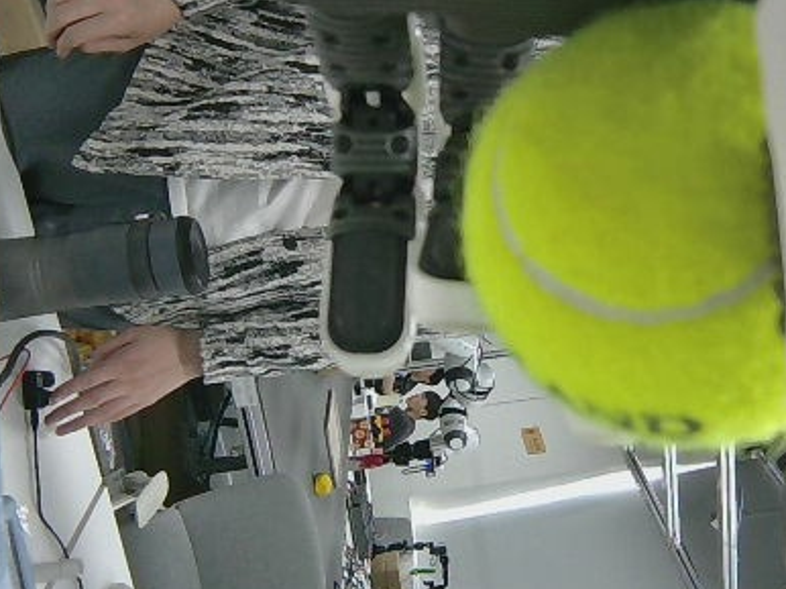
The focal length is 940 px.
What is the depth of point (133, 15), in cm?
105.7
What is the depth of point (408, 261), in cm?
17.8
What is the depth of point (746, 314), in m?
0.095
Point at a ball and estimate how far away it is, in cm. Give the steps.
Location: (622, 223)
Edges: (597, 22), (640, 441)
Apparent size = sqrt((640 - 597)^2 + (441 - 22)^2) = 421 px
Real size: about 4.6 cm
Depth = focal length * real size / apparent size = 940 * 4.6 / 421 = 10.3 cm
